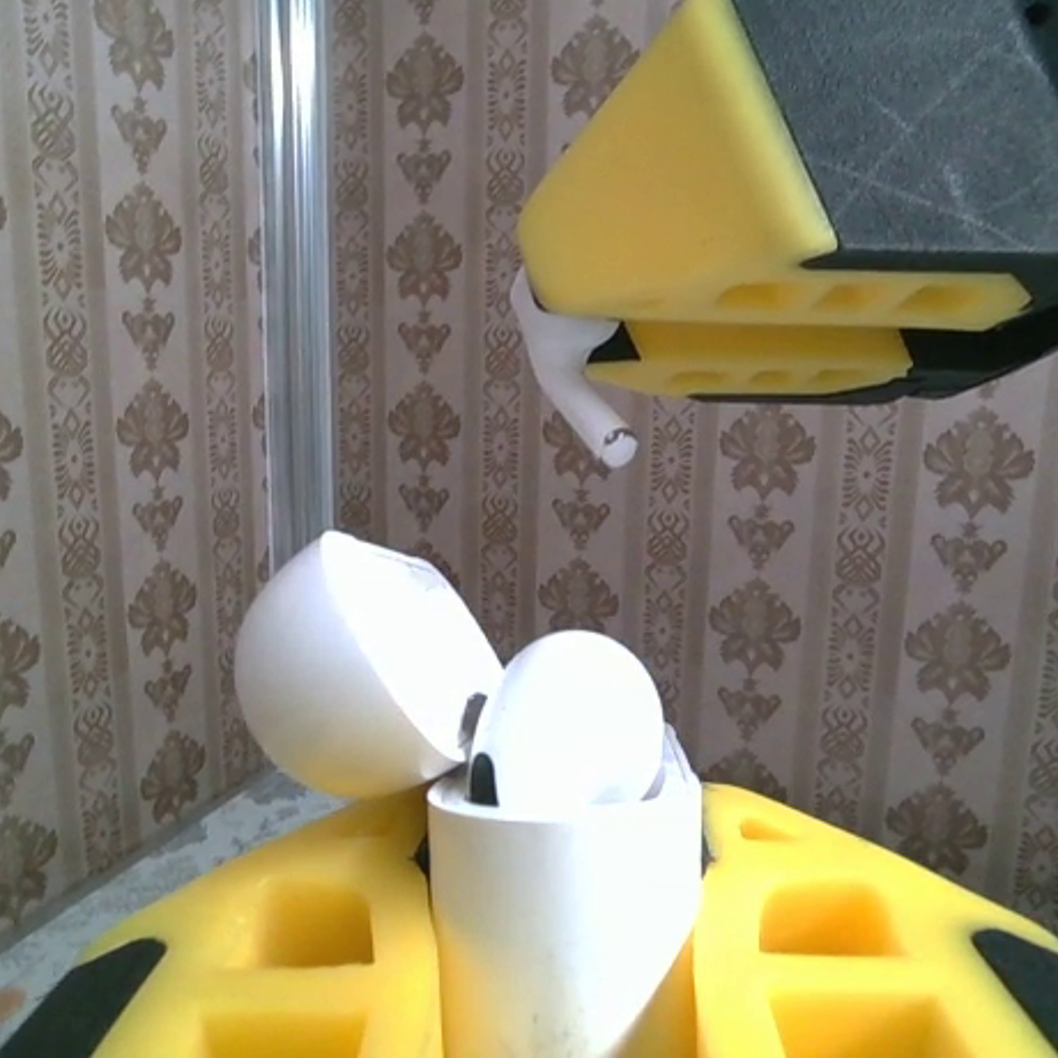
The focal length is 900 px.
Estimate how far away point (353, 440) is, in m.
0.78
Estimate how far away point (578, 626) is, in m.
0.73
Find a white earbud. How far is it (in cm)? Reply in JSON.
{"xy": [571, 730], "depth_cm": 6.7}
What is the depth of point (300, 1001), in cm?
5.5
